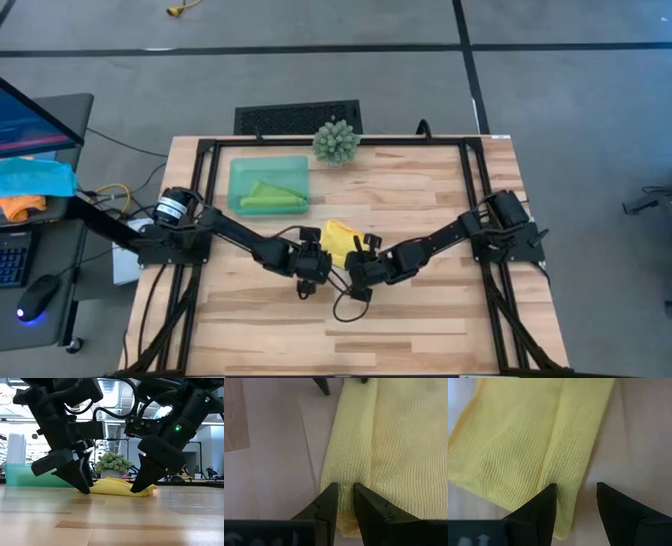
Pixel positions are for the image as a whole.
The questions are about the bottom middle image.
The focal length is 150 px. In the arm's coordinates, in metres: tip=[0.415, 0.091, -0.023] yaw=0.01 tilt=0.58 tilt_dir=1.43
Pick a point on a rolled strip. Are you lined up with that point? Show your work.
Rolled strip: pixel (344, 479)
Spot straight below the gripper: (344, 488)
Gap right in the picture ≈ -0.001 m
Gap up in the picture ≈ 0.006 m
Picture right, in the arm's axes = (cos(yaw), sin(yaw)) = (cos(0.01), sin(0.01)) = (1.000, 0.010)
Picture up, in the arm's axes = (-sin(yaw), cos(yaw)) = (-0.010, 1.000)
Move = gap right × picture right + gap up × picture up = -0.001 × (1.000, 0.010) + 0.006 × (-0.010, 1.000) = (-0.001, 0.006) m
Target = tip + move = (0.415, 0.091) + (-0.001, 0.006) = (0.414, 0.097) m
Distance to move = √((-0.001)² + 0.006²) = 0.006 m
Lined up (within 0.02 m)? 0.006 < 0.02, so yes
